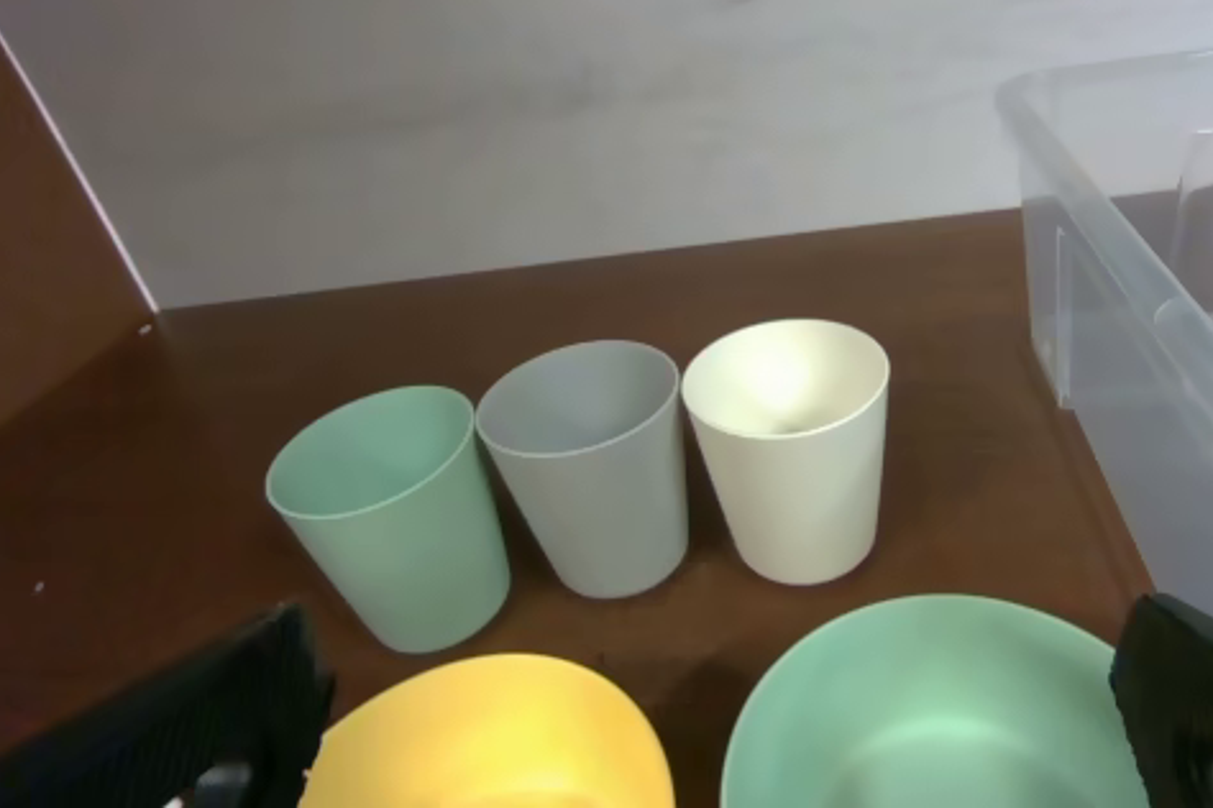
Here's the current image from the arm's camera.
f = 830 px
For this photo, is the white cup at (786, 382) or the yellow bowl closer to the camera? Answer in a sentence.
Out of the white cup at (786, 382) and the yellow bowl, closest to the camera is the yellow bowl.
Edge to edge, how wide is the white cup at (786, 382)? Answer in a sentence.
The white cup at (786, 382) measures 6.4 cm across.
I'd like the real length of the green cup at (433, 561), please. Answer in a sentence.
The actual length of the green cup at (433, 561) is close to 9.9 cm.
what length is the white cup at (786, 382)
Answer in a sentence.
The object referred to as the white cup at (786, 382) is roughly 10.2 cm long.
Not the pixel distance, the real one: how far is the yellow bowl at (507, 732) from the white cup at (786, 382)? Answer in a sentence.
In the real scene, the yellow bowl at (507, 732) and the white cup at (786, 382) are separated by 16.6 cm, point to point.
